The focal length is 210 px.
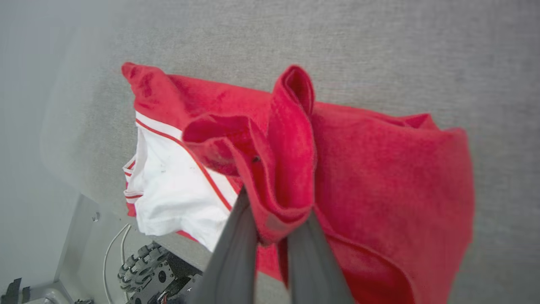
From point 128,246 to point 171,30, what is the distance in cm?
82.3

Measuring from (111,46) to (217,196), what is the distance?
0.343 metres

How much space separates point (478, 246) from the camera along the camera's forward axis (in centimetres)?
11.3

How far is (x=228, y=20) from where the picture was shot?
0.224 metres

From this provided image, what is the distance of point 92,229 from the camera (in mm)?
894

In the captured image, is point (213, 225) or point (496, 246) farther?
point (213, 225)

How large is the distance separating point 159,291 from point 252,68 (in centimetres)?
52.8

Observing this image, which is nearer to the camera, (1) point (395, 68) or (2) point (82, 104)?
(1) point (395, 68)

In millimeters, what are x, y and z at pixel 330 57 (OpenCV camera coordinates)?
(49, -74, 165)

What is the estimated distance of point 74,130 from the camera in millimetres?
348

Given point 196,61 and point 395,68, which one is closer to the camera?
point 395,68

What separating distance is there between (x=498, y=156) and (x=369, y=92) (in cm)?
8.3

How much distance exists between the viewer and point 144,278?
0.474 m

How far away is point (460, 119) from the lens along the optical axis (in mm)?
124

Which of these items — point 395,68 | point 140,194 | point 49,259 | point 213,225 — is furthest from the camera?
point 49,259

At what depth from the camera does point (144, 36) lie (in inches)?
11.49

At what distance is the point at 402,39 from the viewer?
145 mm

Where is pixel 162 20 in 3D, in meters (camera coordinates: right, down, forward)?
(-0.147, -0.179, 0.281)

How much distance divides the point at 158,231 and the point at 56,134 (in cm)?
36.6

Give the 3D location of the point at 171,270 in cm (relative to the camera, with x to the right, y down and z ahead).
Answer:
(-22.0, 27.1, 45.9)

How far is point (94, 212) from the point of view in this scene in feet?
2.918

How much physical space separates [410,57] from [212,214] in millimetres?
193

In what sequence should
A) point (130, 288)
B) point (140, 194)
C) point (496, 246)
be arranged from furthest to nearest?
point (130, 288) > point (140, 194) > point (496, 246)
